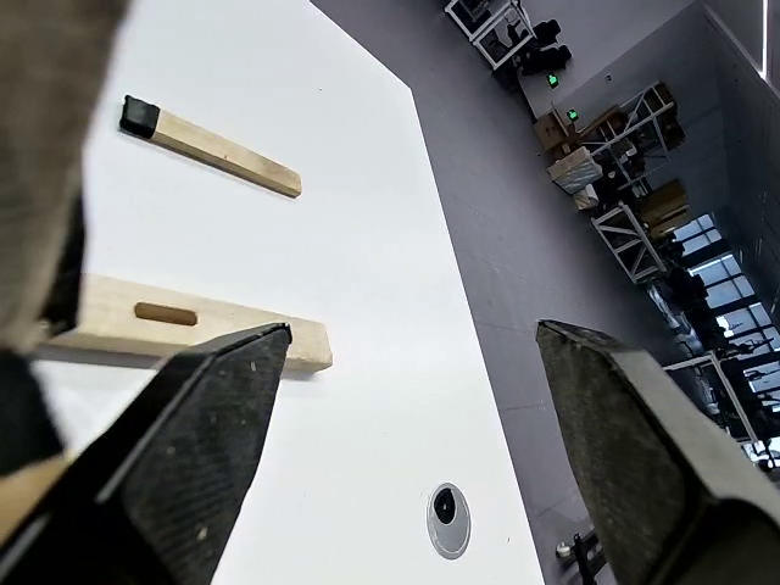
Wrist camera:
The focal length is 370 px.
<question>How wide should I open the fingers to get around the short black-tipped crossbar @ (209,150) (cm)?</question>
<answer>2.8 cm.</answer>
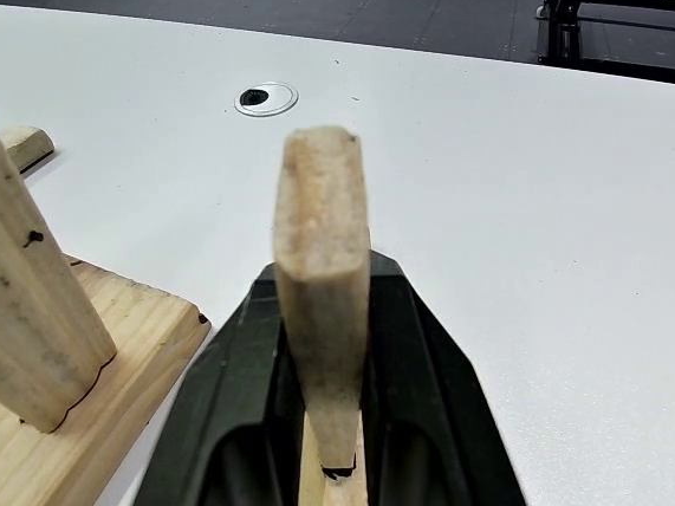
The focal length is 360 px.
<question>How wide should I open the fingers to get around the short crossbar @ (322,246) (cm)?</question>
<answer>1.4 cm.</answer>
